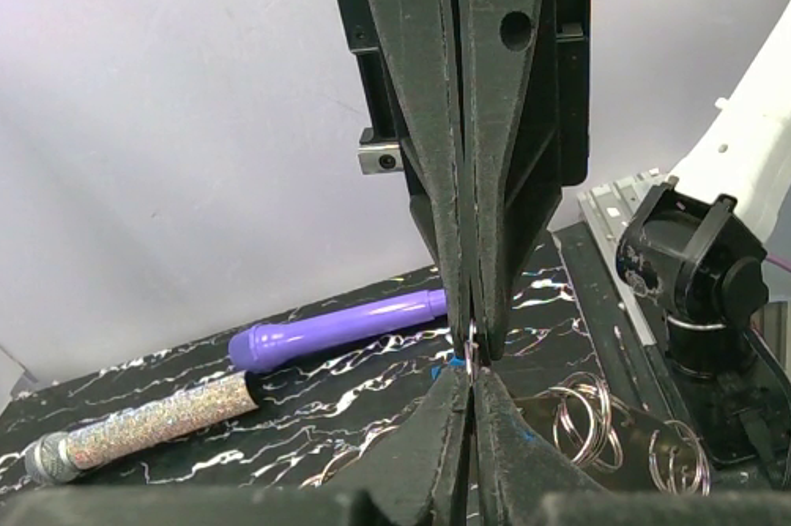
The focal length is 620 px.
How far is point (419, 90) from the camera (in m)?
0.155
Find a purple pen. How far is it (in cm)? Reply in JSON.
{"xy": [265, 345], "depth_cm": 61.9}
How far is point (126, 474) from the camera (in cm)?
59.3
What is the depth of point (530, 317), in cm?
59.2
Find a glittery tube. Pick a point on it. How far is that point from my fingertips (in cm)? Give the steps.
Where the fingertips would meet: pixel (472, 382), depth ~ 14.9 cm
Glittery tube: pixel (136, 429), depth ~ 58.9 cm
Ahead = object depth - fingertip depth = 58.9 - 14.9 = 44.0 cm
Right of the fingertips ~ -32.9 cm
Down from the fingertips ~ 9.9 cm
Distance = sqrt(ahead**2 + right**2 + down**2) = sqrt(44.0**2 + (-32.9)**2 + 9.9**2) = 55.8 cm
